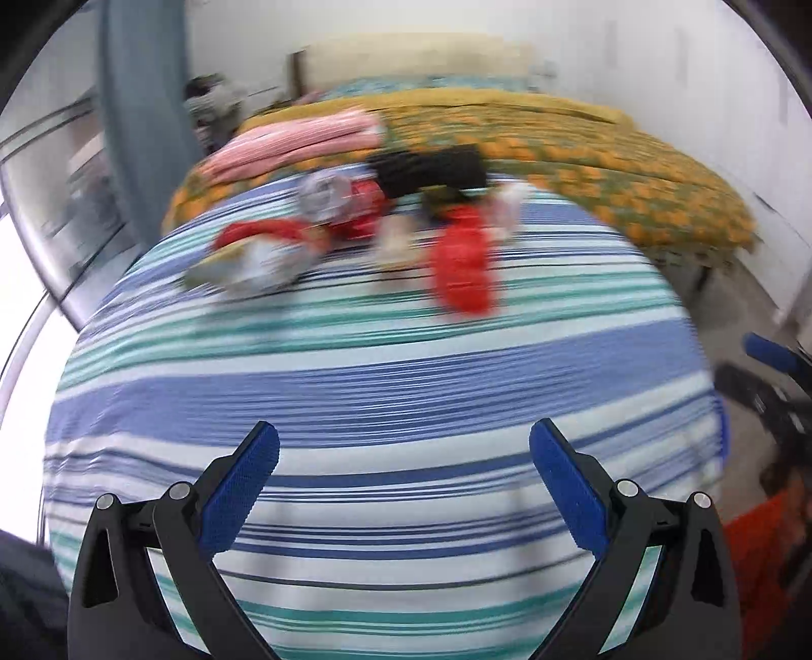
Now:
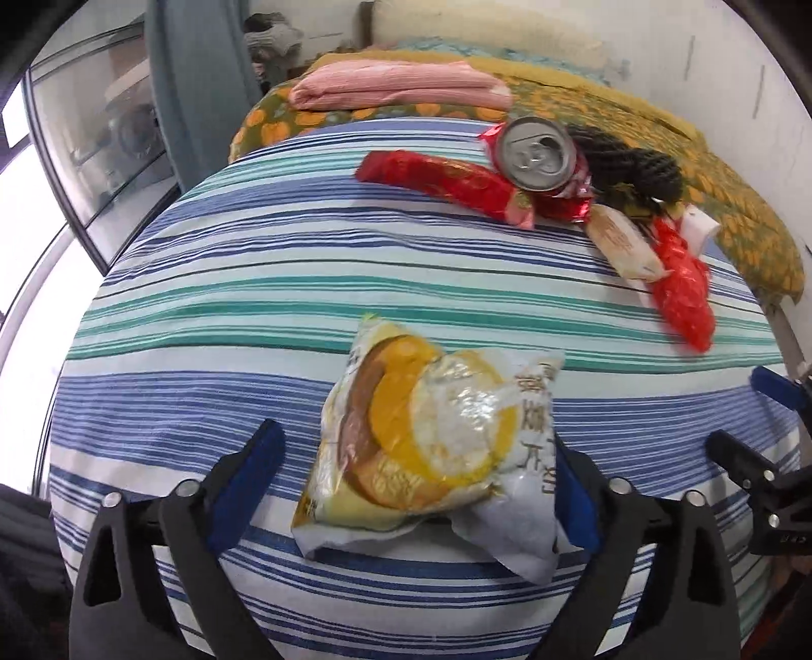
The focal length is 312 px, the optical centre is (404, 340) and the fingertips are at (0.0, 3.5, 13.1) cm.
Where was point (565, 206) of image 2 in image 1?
[355, 228]
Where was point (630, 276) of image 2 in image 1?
[396, 268]
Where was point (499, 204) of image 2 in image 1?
[297, 244]
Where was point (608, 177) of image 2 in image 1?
[413, 186]
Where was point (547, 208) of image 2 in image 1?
[344, 233]
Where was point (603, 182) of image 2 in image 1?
[412, 191]
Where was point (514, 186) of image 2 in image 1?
[308, 225]
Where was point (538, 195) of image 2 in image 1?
[329, 226]
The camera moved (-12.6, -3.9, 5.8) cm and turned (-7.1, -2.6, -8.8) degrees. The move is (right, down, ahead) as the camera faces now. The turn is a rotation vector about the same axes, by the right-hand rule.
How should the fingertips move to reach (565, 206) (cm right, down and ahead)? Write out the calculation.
In image 1: (355, 228)
Lens distortion: too large to triangulate
Estimated depth ≈ 18.2 cm
Right of the camera ≈ 11.2 cm
Down from the camera ≈ -9.3 cm
Offset = (right, down, depth) − fingertips = (11.2, -9.3, 18.2) − (0.0, 3.5, 13.1) = (11.2, -12.8, 5.1) cm
Would closing now pinch that exact spot? no
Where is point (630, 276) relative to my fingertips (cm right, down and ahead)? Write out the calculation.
In image 1: (396, 268)
Lens distortion: too large to triangulate
Estimated depth ≈ 14.7 cm
Right of the camera ≈ 13.4 cm
Down from the camera ≈ -3.8 cm
Offset = (right, down, depth) − fingertips = (13.4, -3.8, 14.7) − (0.0, 3.5, 13.1) = (13.4, -7.3, 1.6) cm
Would closing now pinch that exact spot? no
